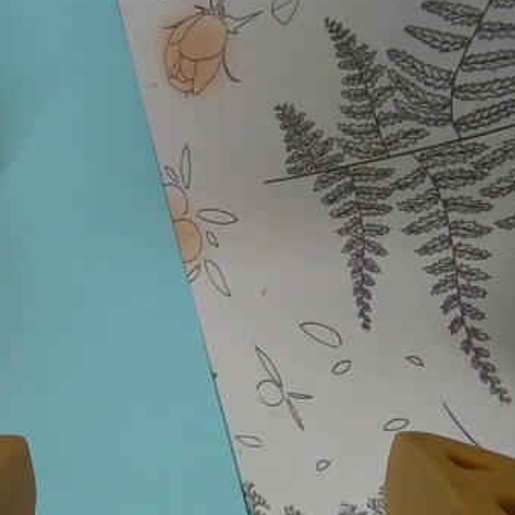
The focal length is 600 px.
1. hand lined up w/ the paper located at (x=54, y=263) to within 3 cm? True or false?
false
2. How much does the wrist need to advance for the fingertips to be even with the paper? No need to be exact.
about 9 cm
